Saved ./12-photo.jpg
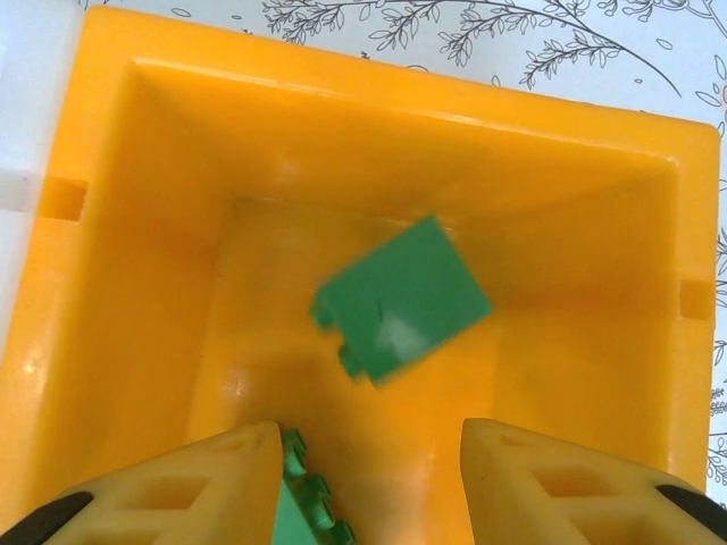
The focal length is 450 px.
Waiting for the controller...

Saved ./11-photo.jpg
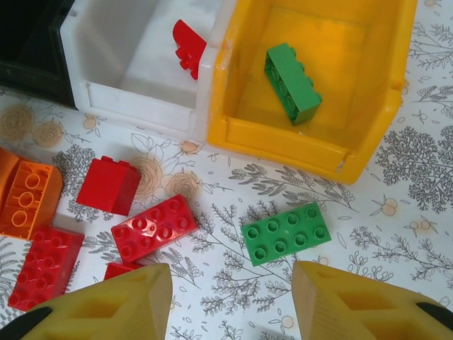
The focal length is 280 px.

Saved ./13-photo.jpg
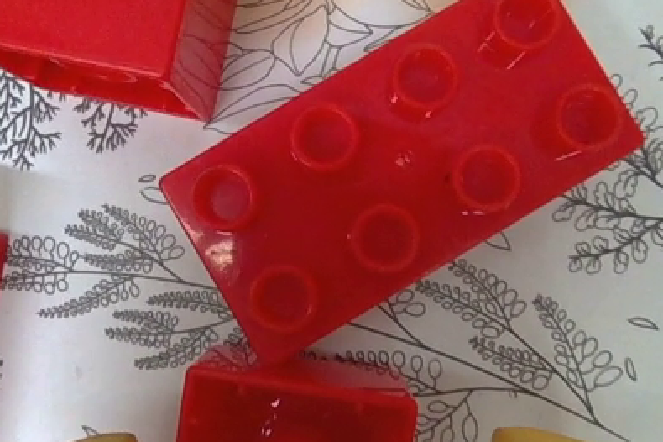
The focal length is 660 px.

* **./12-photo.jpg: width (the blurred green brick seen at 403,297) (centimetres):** 3.5
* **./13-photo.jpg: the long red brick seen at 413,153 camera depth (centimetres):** 9.3
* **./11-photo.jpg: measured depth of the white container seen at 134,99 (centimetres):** 22.2
